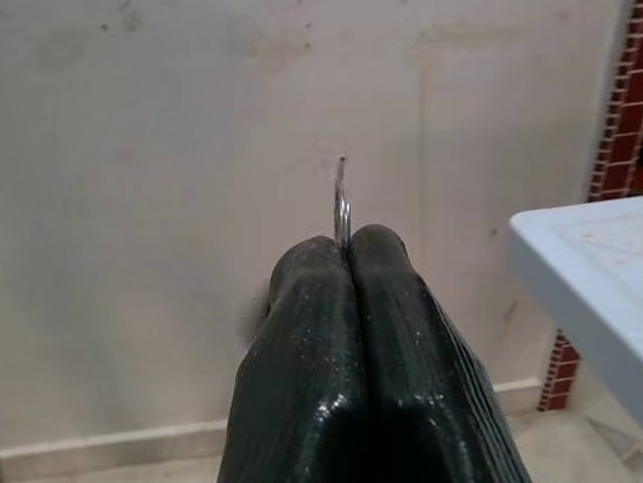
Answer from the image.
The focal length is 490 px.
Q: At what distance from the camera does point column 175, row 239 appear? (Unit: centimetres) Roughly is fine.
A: It's roughly 83 centimetres from the lens.
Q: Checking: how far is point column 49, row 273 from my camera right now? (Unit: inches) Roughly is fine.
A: Close to 32 inches.
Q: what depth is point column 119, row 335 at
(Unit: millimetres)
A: 876 millimetres, roughly.
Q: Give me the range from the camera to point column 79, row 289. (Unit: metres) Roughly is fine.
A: Point column 79, row 289 sits about 0.83 metres away.
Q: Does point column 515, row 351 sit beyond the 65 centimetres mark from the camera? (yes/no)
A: yes
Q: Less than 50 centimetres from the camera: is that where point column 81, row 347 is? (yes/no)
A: no
